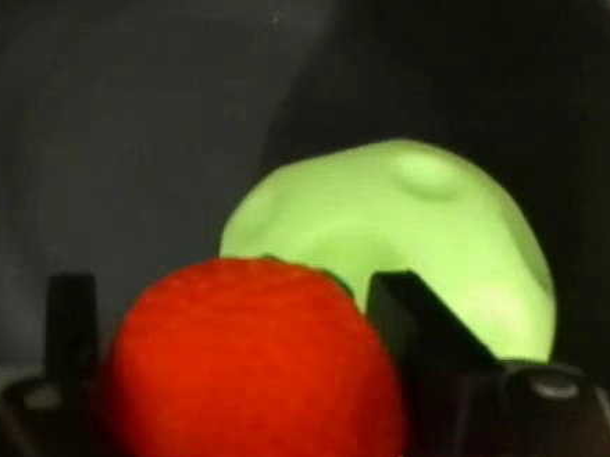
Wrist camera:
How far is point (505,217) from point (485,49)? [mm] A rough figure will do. 31
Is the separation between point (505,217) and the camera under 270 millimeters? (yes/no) yes
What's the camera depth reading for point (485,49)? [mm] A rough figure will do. 197
